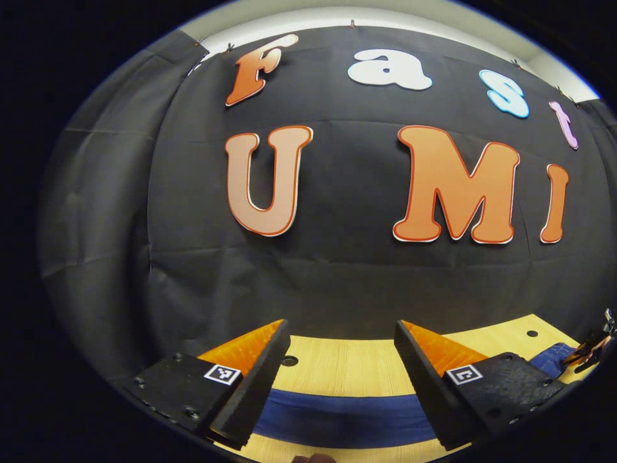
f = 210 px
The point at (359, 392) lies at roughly 35.3 centimetres from the camera.
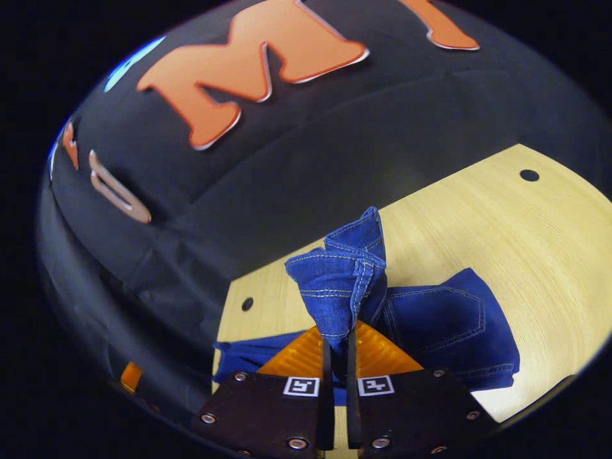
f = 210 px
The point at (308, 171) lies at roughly 39.6 centimetres from the camera.
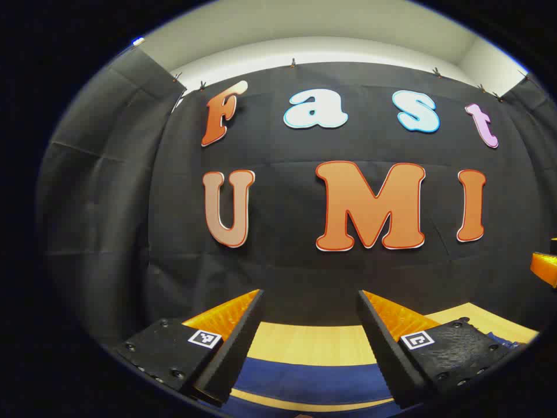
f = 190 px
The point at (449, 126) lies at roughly 39.0 centimetres from the camera.
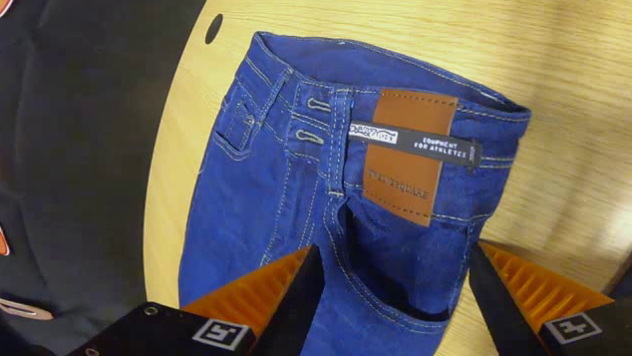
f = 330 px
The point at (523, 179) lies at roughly 13.1 centimetres from the camera.
